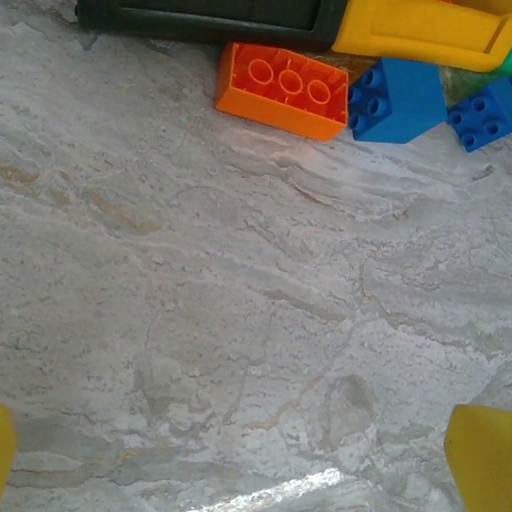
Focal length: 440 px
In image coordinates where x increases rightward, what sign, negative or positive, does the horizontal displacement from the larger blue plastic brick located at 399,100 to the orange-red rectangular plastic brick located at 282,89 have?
negative
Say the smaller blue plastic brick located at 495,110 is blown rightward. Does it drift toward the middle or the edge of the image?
the edge
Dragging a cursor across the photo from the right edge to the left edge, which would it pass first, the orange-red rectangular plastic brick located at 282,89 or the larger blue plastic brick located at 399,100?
the larger blue plastic brick
